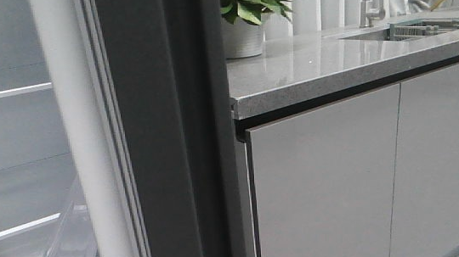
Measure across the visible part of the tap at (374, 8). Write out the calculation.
Actual size ≈ 8.5 cm
Endpoints: (360, 8), (384, 9)
Apparent size = √((384 − 360)² + (9 − 8)²) = 24 px
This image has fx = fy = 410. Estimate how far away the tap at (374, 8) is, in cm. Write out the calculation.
Depth = focal length × actual size ÷ apparent size = 410 × 8.5 ÷ 24 = 145.2 cm
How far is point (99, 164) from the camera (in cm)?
20.3
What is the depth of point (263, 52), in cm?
123.0
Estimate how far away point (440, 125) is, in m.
1.11
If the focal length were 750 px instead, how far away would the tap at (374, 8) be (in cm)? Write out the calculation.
Depth = focal length × actual size ÷ apparent size = 750 × 8.5 ÷ 24 = 265.6 cm
